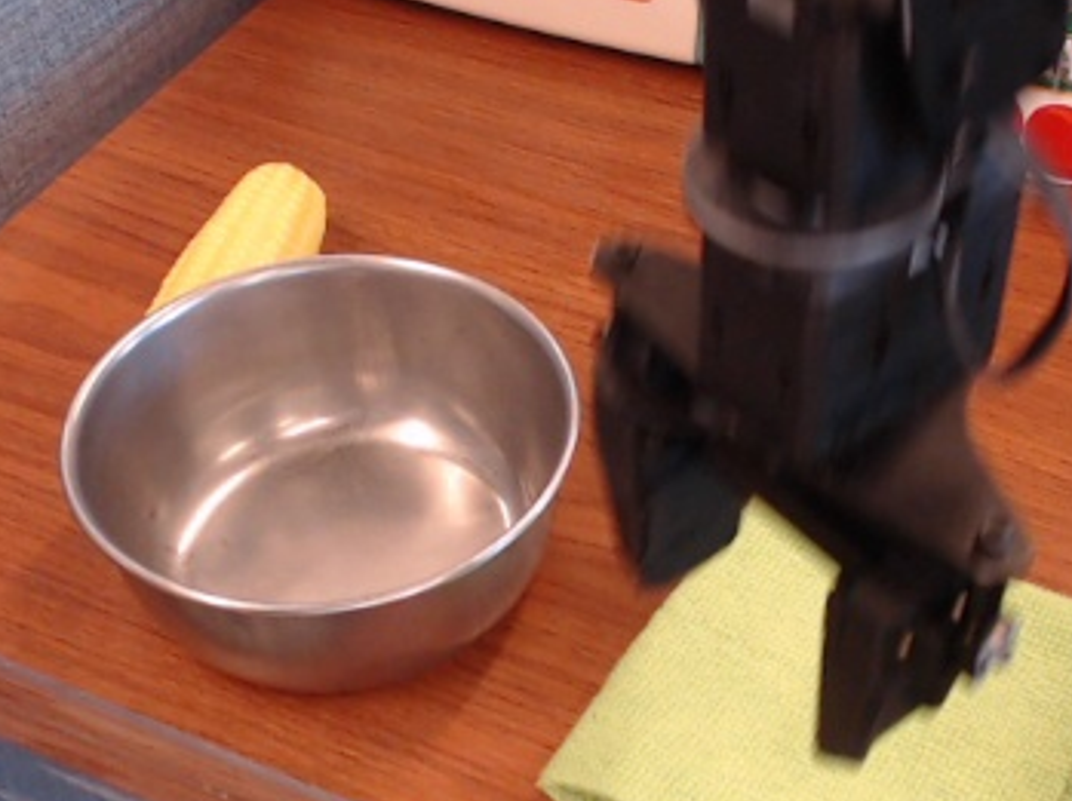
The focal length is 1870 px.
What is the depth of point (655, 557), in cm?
36.3
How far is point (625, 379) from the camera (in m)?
0.332
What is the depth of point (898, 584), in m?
0.298
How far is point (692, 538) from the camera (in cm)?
36.7
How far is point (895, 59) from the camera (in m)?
0.253
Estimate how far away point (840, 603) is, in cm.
30.1
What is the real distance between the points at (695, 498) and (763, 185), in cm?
10.0
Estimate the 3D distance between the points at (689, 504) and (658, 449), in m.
0.021
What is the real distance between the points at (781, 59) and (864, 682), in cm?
10.6
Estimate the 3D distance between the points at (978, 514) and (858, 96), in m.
0.072
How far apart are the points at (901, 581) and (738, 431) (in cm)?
3.6
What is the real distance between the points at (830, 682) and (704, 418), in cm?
5.2
